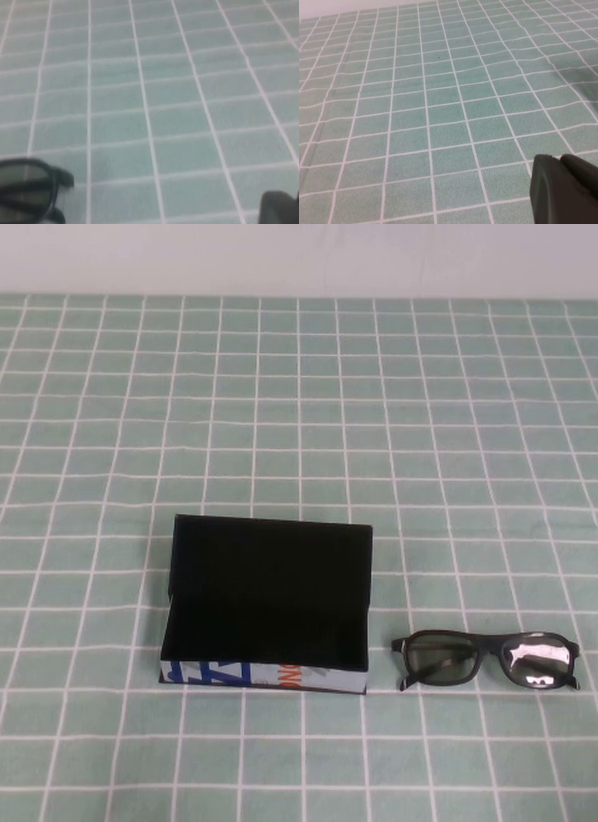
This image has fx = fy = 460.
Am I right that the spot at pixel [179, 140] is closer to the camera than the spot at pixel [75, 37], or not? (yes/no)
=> Yes.
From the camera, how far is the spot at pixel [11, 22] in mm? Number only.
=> 554
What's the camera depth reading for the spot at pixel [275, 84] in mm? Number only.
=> 404
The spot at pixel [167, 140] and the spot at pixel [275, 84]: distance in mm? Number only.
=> 113
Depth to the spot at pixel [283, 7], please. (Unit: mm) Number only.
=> 516
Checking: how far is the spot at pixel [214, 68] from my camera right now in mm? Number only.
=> 433
